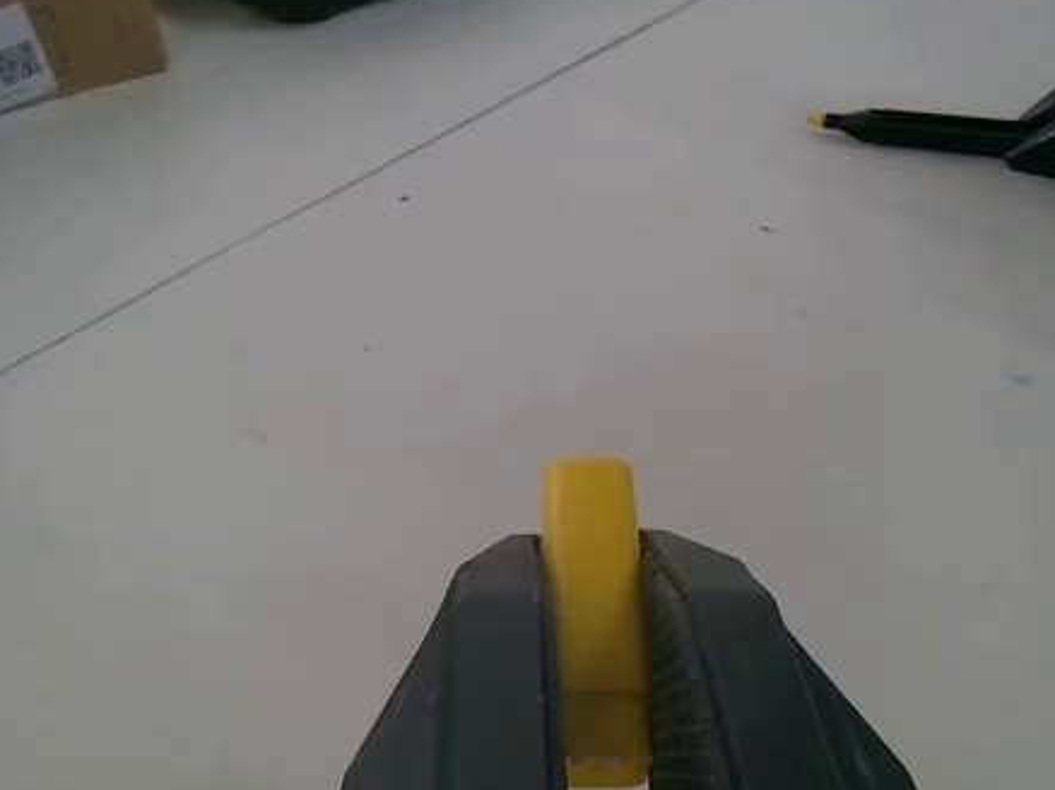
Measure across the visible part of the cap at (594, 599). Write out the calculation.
True span ≈ 3.1 cm
Edges: (584, 459), (609, 786)
Span in the image = √((609 − 584)² + (786 − 459)²) = 328 px
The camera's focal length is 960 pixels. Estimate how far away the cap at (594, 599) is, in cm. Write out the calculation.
Depth = focal length × true span / span in the image = 960 × 3.1 / 328 = 9.1 cm
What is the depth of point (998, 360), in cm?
23.1
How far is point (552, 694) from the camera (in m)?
0.069
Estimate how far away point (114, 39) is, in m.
0.371
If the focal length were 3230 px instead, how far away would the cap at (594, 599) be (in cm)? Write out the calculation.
Depth = focal length × true span / span in the image = 3230 × 3.1 / 328 = 30.5 cm
